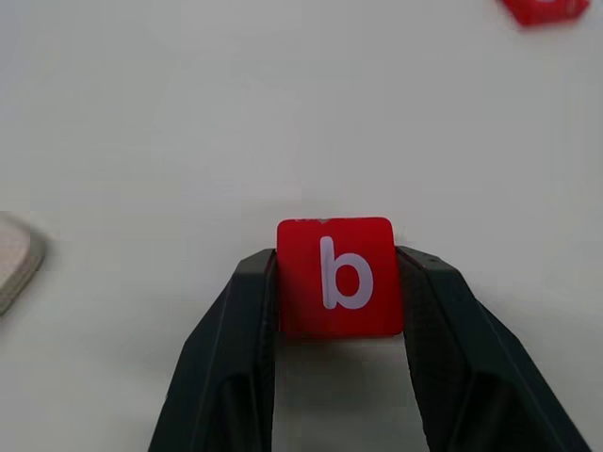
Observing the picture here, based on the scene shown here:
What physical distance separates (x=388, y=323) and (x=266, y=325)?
3.5 cm

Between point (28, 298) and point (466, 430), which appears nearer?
point (466, 430)

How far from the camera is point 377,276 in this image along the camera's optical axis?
0.091 meters

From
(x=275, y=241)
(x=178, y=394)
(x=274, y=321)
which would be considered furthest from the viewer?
(x=275, y=241)

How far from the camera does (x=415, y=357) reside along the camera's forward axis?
7.9 centimetres

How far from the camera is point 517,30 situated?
0.158 meters

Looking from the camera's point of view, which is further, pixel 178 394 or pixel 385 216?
pixel 385 216

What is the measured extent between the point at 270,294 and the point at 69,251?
0.068 m

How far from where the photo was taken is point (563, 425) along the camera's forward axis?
54 millimetres

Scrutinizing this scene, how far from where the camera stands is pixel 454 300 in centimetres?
6.8

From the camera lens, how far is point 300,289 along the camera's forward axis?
0.090m

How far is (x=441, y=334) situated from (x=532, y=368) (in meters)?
0.015

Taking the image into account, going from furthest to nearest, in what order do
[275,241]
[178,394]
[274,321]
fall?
[275,241], [274,321], [178,394]

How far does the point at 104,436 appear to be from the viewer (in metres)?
0.088

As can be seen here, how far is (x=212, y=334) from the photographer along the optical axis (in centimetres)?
6.5

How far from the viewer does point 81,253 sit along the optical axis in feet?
0.350

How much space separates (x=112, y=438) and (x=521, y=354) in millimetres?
91

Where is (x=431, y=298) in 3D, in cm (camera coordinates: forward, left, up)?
(7.0, -2.5, -1.4)

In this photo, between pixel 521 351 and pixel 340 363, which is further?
pixel 340 363

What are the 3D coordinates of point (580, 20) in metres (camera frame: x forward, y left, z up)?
(0.165, -0.127, 0.093)

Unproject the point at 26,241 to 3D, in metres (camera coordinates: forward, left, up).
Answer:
(0.105, 0.077, -0.004)

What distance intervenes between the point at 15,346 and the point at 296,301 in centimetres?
7.4
